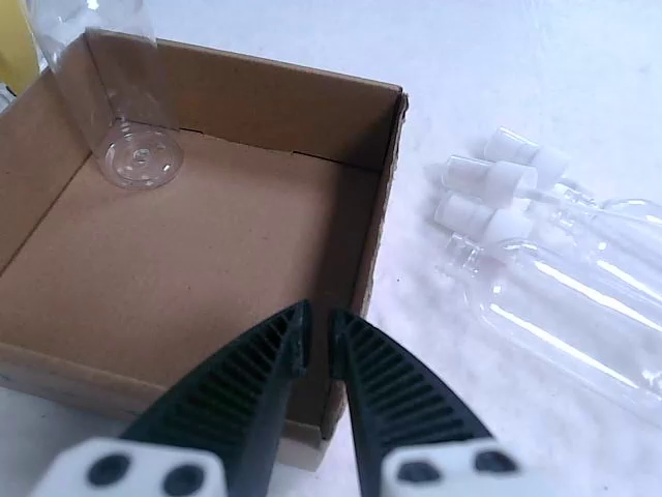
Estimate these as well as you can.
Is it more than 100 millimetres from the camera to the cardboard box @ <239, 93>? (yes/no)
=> Yes
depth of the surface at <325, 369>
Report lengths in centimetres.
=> Roughly 18 centimetres from the viewpoint.
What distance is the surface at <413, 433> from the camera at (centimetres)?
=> Somewhere near 9 centimetres.
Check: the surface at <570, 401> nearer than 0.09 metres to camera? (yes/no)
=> No
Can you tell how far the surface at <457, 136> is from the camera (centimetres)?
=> Roughly 27 centimetres from the viewpoint.
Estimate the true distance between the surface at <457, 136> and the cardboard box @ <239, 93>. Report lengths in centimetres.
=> Somewhere around 12 centimetres.
